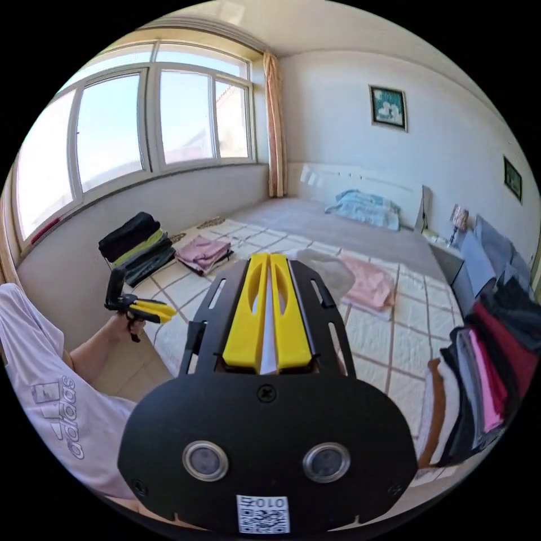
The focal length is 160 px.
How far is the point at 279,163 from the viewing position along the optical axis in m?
1.77

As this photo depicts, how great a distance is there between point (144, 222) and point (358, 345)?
1.11 m

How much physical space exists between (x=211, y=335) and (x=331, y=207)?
5.954ft

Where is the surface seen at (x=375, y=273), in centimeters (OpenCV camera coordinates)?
(48.1, -1.2, 63.2)

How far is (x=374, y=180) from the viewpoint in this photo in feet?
4.73

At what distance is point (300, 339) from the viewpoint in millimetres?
67

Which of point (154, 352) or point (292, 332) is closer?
point (292, 332)

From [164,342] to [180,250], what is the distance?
1.795 ft

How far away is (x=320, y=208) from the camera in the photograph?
1.68 metres

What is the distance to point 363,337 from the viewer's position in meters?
0.45

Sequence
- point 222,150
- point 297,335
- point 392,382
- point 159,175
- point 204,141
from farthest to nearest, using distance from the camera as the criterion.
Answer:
point 222,150 > point 204,141 > point 159,175 > point 392,382 > point 297,335

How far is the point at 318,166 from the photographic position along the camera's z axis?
1736 millimetres

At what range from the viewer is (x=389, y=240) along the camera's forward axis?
104.8cm

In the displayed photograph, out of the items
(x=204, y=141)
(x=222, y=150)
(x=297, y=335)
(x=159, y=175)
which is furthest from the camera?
(x=222, y=150)

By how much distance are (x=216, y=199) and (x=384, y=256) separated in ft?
5.02

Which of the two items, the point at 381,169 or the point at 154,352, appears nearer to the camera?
the point at 154,352

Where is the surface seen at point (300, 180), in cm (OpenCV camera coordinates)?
(41.7, -133.9, 194.4)

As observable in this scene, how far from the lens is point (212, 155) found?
1.40 metres

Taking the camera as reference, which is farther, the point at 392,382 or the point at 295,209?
the point at 295,209

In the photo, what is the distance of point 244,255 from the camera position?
0.87 m

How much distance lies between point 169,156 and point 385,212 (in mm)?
2218

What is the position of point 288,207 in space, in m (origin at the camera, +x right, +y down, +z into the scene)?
(0.205, -0.785, 1.689)

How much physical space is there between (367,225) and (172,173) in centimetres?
179.8
